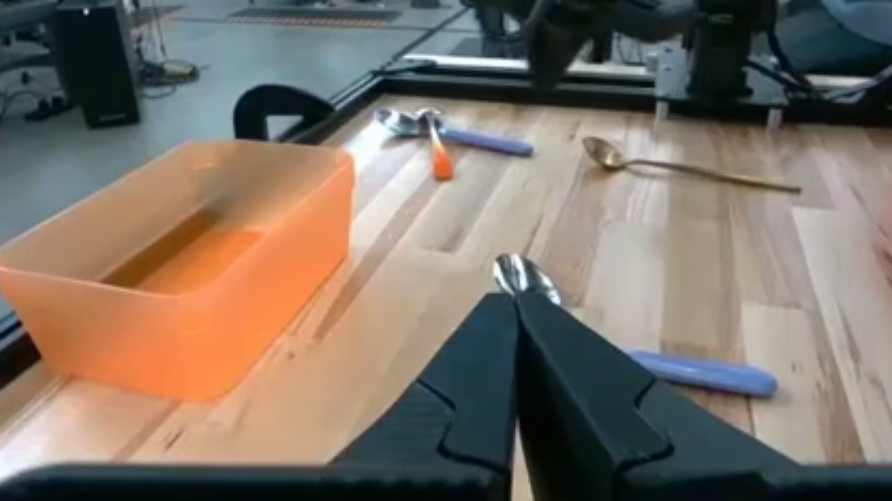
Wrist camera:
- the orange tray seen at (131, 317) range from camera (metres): 0.313
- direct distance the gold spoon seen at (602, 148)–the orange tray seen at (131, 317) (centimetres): 41.0
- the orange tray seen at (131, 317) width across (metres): 0.192
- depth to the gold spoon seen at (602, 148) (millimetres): 601
